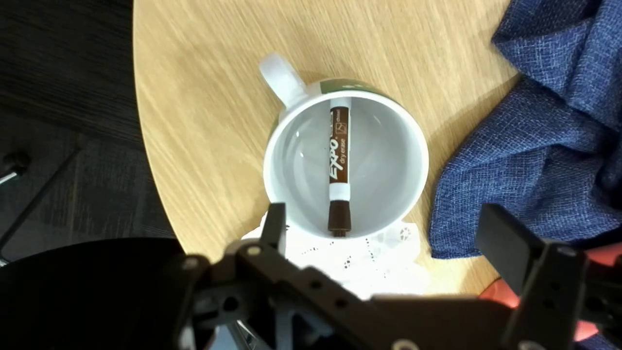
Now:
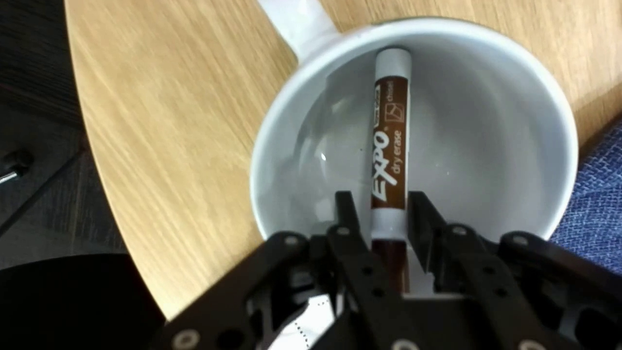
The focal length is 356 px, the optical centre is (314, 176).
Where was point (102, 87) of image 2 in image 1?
[156, 114]
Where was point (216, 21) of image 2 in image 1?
[231, 72]
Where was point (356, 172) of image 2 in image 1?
[321, 161]
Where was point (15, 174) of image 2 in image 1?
[15, 174]
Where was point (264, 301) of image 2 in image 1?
on the gripper
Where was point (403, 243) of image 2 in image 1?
[347, 201]
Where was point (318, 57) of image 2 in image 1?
[297, 107]
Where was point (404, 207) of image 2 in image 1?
[347, 182]
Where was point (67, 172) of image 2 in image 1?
[64, 170]
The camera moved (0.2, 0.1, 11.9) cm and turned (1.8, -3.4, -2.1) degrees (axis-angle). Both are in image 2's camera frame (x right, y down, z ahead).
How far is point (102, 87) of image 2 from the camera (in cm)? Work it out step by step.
In image 1: (156, 114)
Lens distortion: small
Without the rotation = (156, 114) rotated by (-1.8, 3.4, 2.1) degrees = (183, 122)
Parallax in x = 183 − 102 = 81 px
Pixels from centre = 183 − 314 = -131 px
Depth = (focal length × move right − pixels from centre × move ahead) ÷ parallax = (356 × 0.2 − (-131) × 11.9) ÷ 81 = (71.2 − (-1558.9)) ÷ 81 = 1630.1 ÷ 81 = 20.1 cm
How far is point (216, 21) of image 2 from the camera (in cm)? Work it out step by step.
In image 1: (231, 72)
Lens distortion: small
Without the rotation = (231, 72) rotated by (-1.8, 3.4, 2.1) degrees = (257, 83)
Parallax in y = 83 − 21 = 62 px
Pixels from centre = 83 − 176 = -93 px
Depth = (focal length × move down − pixels from centre × move ahead) ÷ parallax = (356 × 0.1 − (-93) × 11.9) ÷ 62 = (35.6 − (-1106.7)) ÷ 62 = 1142.3 ÷ 62 = 18.4 cm
